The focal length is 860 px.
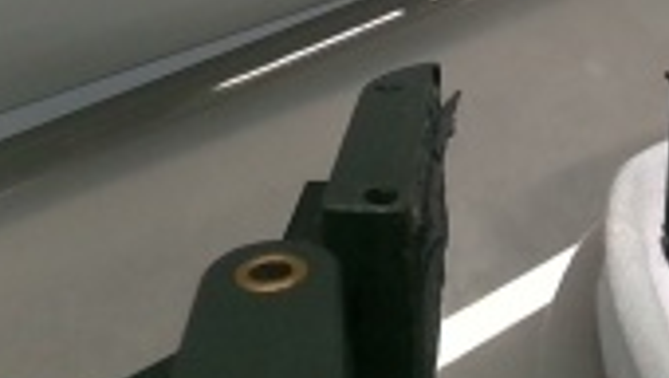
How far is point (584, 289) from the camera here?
0.165 meters

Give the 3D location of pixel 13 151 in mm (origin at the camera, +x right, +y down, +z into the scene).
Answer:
(-61, -8, 177)

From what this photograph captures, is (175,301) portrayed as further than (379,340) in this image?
Yes

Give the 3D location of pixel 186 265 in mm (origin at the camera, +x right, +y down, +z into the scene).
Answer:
(-26, 14, 166)

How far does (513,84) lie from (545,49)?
1.4cm

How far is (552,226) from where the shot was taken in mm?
172

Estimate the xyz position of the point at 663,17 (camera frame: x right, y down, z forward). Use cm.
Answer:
(8.3, -4.3, 20.4)

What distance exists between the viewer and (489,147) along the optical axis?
18.2 centimetres

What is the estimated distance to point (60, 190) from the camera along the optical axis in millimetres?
174

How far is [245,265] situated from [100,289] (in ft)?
0.318

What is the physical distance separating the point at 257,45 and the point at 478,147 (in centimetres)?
5.4

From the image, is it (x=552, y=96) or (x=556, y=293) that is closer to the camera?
(x=556, y=293)

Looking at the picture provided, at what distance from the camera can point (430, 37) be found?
0.648 feet

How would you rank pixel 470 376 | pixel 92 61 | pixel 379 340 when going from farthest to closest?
pixel 92 61 → pixel 470 376 → pixel 379 340

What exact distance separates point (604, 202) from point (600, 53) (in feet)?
0.139

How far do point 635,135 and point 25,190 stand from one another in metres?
0.126

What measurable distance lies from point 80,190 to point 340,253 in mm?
109

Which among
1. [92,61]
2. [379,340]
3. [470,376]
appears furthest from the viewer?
[92,61]

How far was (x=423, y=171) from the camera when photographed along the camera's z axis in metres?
0.083

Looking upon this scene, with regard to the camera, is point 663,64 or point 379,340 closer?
point 379,340

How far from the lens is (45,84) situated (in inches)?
7.06

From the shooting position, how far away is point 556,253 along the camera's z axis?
6.64 inches

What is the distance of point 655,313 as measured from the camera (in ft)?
0.393
